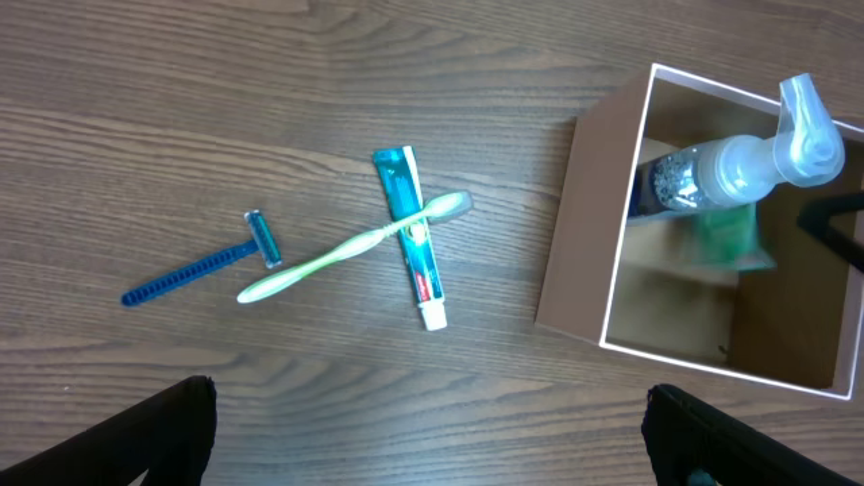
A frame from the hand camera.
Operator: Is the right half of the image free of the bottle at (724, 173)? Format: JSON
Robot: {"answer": "no"}
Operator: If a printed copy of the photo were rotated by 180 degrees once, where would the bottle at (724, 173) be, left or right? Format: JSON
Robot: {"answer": "left"}
